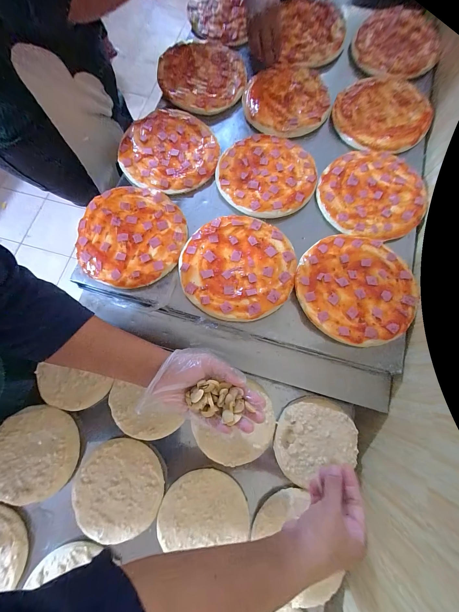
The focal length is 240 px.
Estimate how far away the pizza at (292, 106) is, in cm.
53.9
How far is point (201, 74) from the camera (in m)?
0.543
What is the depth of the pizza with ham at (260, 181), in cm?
49.1
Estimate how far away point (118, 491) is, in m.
0.387
